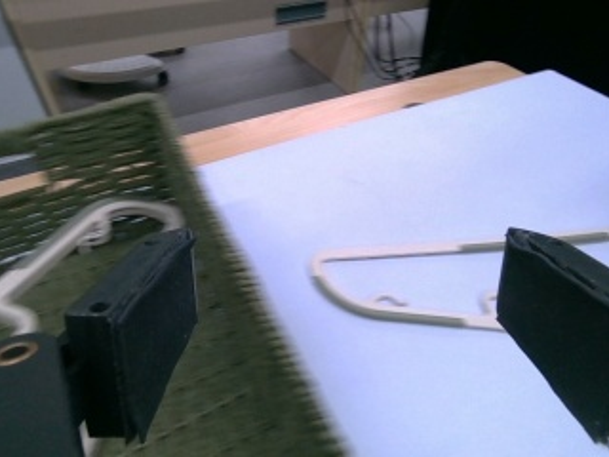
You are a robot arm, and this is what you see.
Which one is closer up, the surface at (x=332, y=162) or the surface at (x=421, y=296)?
surface at (x=421, y=296)

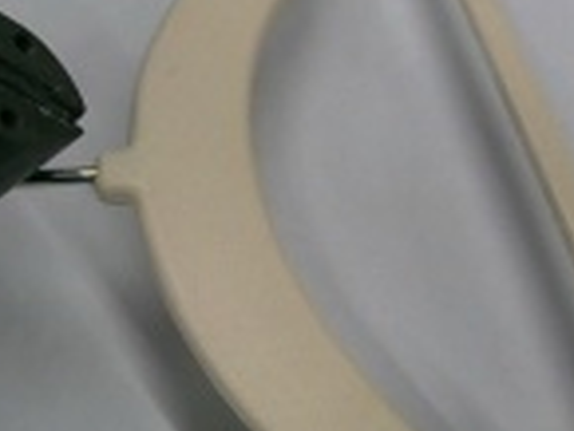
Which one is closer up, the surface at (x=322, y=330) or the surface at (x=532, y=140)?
surface at (x=322, y=330)

